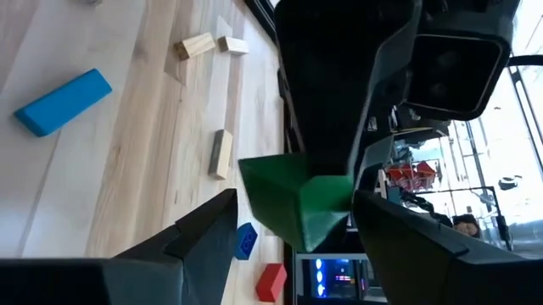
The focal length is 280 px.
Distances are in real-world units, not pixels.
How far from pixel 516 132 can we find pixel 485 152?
467 mm

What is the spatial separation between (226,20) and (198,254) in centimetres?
52.0

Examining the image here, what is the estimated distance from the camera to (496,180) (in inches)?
150.83

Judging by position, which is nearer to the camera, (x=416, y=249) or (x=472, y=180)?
(x=416, y=249)

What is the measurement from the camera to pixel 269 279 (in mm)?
469

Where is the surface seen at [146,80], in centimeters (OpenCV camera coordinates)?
(-15.3, -8.7, 32.1)

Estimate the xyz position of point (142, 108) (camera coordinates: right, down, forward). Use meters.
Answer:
(-0.153, -0.051, 0.310)

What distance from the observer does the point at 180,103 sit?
0.368m

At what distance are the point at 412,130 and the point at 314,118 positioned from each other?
3342mm

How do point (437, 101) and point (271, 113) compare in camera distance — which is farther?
point (271, 113)

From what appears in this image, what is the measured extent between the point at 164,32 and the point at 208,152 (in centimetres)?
17.2

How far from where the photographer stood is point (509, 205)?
371.9cm

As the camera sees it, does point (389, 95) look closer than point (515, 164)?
Yes

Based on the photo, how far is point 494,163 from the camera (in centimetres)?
388.5

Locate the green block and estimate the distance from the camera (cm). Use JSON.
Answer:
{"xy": [296, 196], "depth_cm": 8.7}

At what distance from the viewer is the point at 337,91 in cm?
10.1

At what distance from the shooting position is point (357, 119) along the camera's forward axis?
9.4 centimetres

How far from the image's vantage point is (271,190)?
93 millimetres
